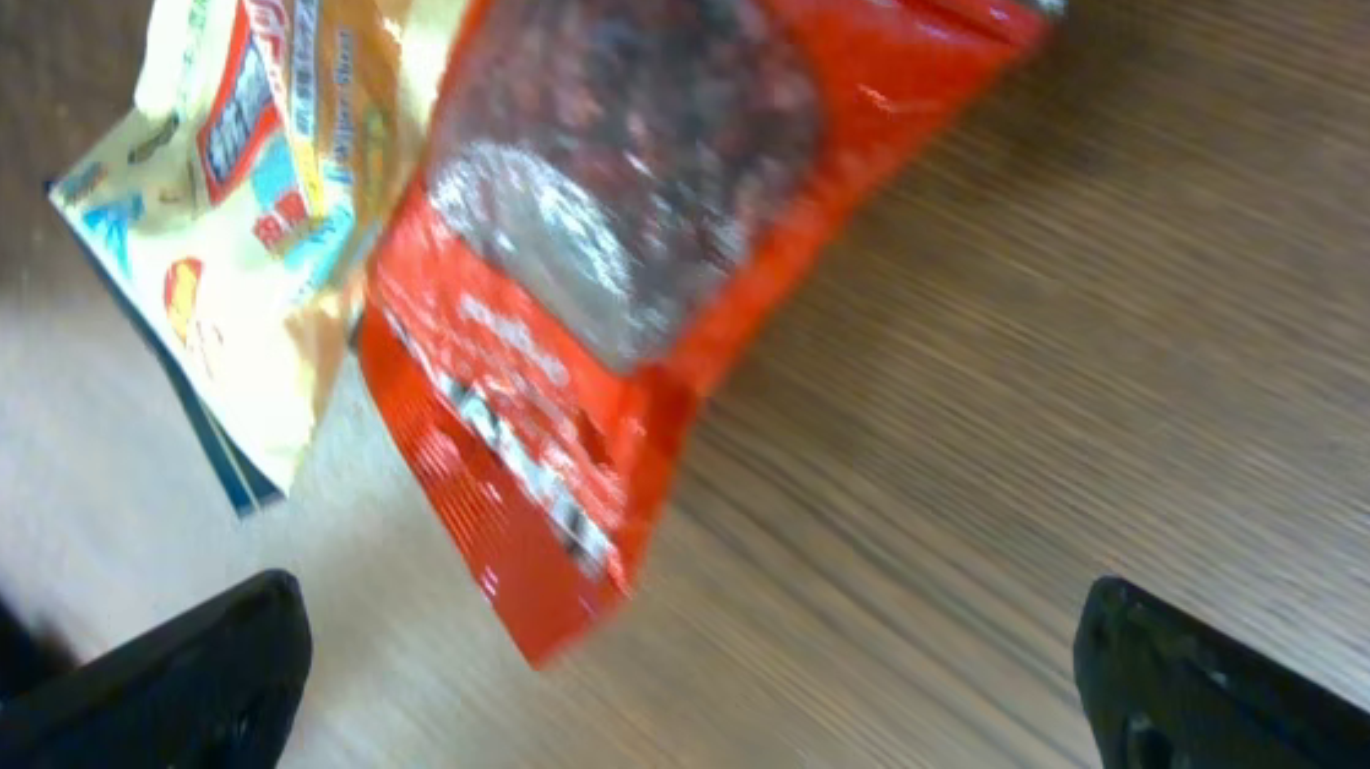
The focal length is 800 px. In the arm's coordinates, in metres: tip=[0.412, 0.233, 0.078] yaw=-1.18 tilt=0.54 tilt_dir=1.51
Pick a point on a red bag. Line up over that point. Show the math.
Red bag: pixel (726, 42)
Spot straight below the gripper: (882, 418)
Gap right in the image ~ -0.023 m
Gap up in the image ~ 0.073 m
Image right, in the arm's axes = (cos(yaw), sin(yaw)) = (cos(-1.18), sin(-1.18)) = (0.381, -0.925)
Image up, in the arm's axes = (-sin(yaw), cos(yaw)) = (0.925, 0.381)
Move = gap right * image right + gap up * image up = -0.023 * (0.381, -0.925) + 0.073 * (0.925, 0.381) = (0.059, 0.049) m
New position = tip + move = (0.412, 0.233) + (0.059, 0.049) = (0.471, 0.282) m
Length of the move = sqrt(0.059**2 + 0.049**2) = 0.077 m
Lined up to begin with (within 0.02 m)? 0.077 >= 0.02, so no
